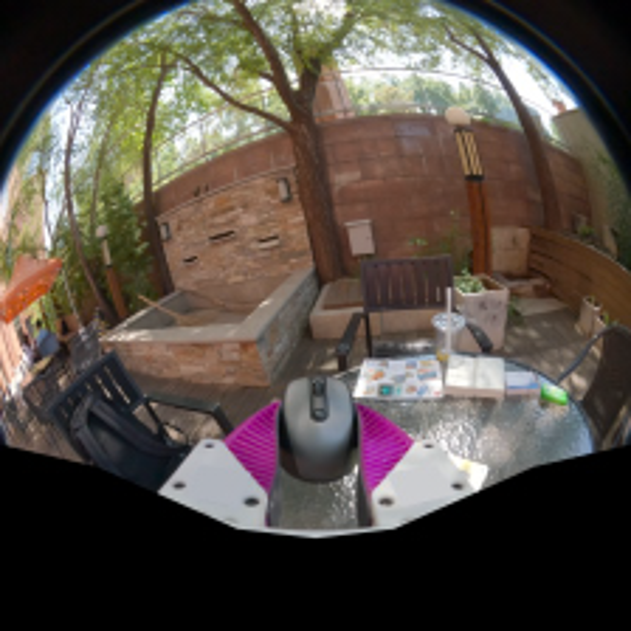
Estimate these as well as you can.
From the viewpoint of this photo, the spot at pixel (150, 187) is 323.5 centimeters away.
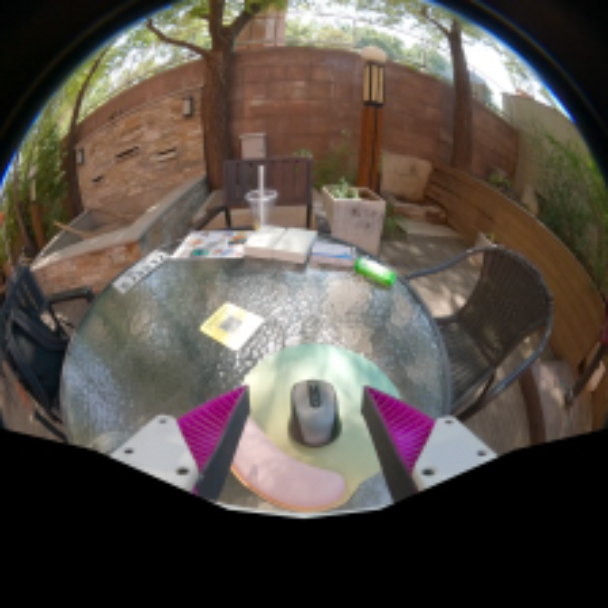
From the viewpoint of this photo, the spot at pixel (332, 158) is 283.4 centimeters away.
